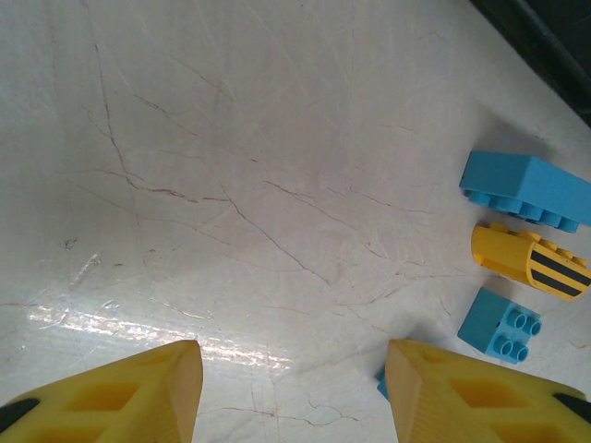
To pick up the small blue lego at (499, 323), how wide is it across, in centimetres? Round it.
Answer:
4
For this image, determine the depth of the small blue lego at (499, 323). Use centimetres. Round it.
Answer:
19
Depth of the striped yellow lego at (531, 261) from the viewer, in centimetres? Round it.
Answer:
17
